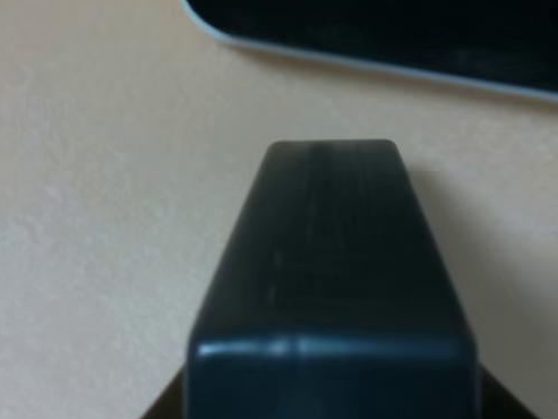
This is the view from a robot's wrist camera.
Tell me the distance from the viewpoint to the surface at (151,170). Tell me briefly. The camera is 8.1 inches from the surface at (151,170).
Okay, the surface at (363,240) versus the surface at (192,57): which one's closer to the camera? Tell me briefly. It looks like the surface at (363,240) is nearer.
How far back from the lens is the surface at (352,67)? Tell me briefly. Somewhere near 7.8 inches.
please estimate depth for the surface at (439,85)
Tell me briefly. Close to 7.9 inches.
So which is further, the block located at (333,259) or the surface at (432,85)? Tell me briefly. My answer is the surface at (432,85).
